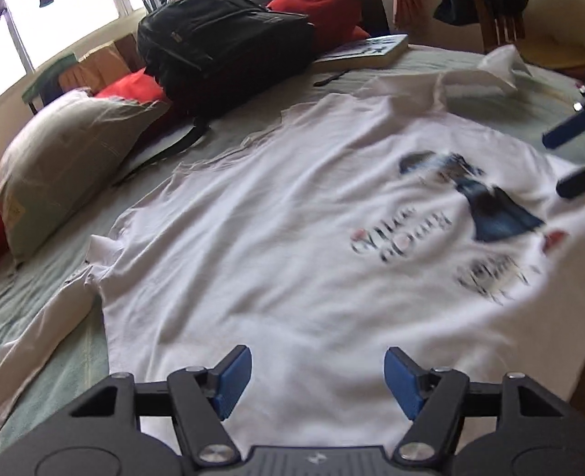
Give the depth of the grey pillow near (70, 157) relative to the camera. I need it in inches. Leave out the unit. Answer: 22.7
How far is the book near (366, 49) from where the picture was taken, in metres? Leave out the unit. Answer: 0.738
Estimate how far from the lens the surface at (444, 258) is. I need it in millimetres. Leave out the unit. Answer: 224
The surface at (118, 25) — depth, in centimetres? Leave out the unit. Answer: 188.8
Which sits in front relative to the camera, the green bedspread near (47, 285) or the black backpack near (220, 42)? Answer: green bedspread
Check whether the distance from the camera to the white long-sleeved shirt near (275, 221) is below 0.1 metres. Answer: no
